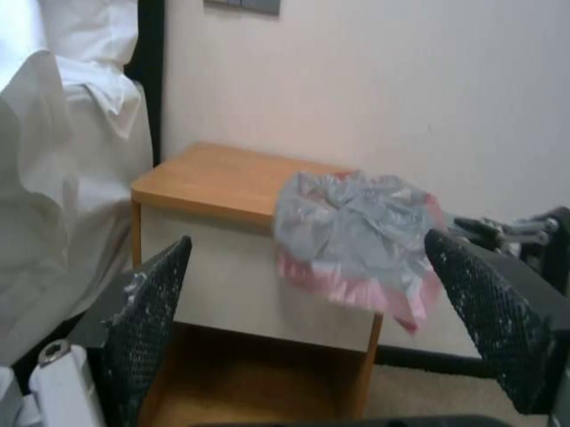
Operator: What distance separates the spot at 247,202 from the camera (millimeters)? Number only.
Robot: 423
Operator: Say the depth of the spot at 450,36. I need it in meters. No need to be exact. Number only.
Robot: 0.66
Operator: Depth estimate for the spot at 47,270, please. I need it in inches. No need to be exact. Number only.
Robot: 11
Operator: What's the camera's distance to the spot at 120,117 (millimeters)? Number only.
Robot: 468
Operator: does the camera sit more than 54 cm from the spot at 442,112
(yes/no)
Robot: yes
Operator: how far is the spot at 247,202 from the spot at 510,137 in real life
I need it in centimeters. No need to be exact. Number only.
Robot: 69
